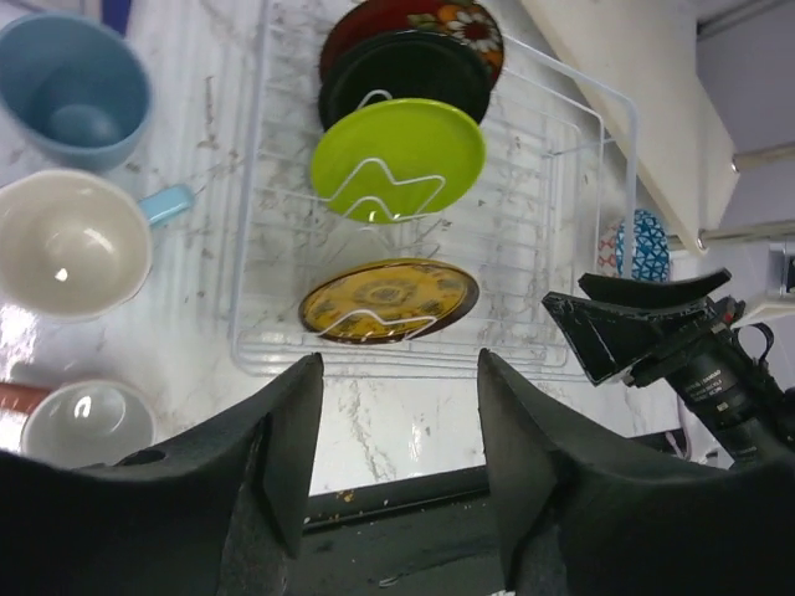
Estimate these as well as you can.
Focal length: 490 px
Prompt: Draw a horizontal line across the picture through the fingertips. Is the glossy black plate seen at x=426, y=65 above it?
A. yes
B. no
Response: A

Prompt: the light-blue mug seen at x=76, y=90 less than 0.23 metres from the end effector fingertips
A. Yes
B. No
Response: B

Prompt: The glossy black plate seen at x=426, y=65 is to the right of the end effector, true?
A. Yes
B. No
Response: A

